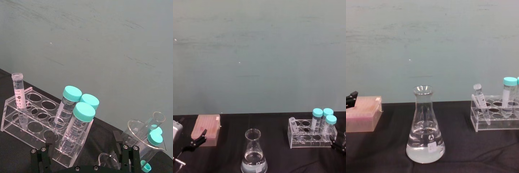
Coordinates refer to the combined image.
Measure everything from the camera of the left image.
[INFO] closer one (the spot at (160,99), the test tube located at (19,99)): test tube located at (19,99)
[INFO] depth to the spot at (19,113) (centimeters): 25.4
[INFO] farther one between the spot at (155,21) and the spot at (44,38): spot at (44,38)
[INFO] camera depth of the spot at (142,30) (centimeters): 62.8
